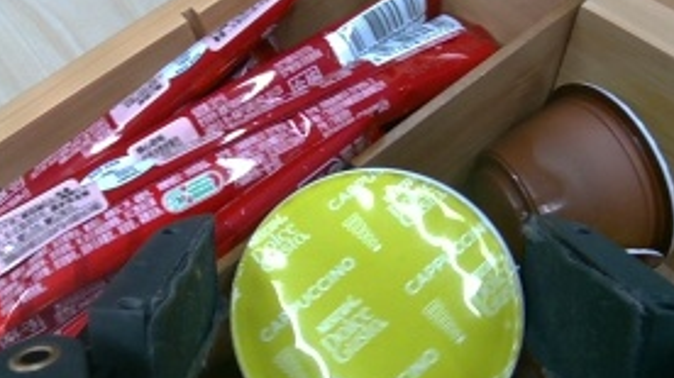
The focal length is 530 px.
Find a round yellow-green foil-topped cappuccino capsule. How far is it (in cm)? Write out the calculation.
Position in the image: (377, 298)
Edges: (233, 314), (521, 314)
Span in the image = 521 − 233 = 288 px
Actual span ≈ 4.5 cm
Distance from the camera = focal length × actual span ÷ span in the image = 530 × 4.5 ÷ 288 = 8.3 cm
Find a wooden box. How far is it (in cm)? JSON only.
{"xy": [665, 13], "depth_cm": 11.8}
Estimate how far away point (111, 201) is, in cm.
11.1
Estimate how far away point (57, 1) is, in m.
0.280
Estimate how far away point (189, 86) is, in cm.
13.1
